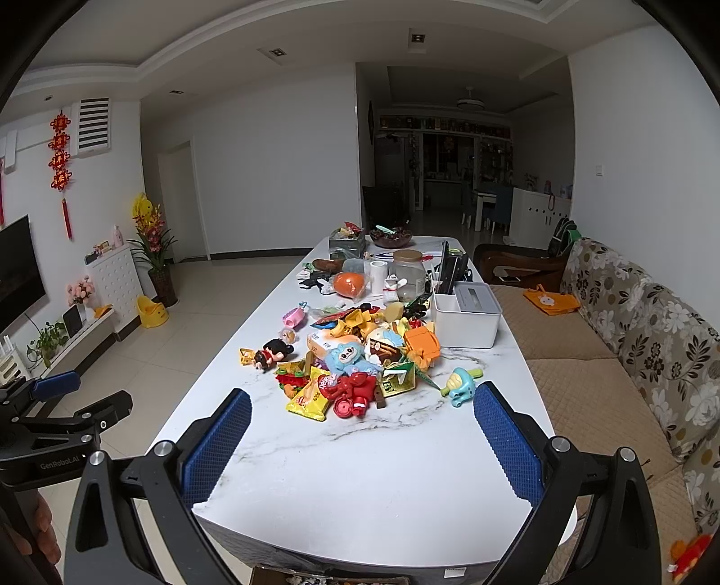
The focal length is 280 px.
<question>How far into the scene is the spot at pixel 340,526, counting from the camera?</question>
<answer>That's 30.6cm.</answer>
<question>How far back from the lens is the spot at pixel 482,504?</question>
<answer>Close to 31.6cm.</answer>
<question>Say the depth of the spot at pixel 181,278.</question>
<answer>Its depth is about 316.6cm.</answer>
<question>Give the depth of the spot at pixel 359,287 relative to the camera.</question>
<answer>That's 87.6cm.</answer>
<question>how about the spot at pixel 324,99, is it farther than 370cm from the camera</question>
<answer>no</answer>
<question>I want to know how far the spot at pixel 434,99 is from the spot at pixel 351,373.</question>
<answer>approx 596.0cm</answer>
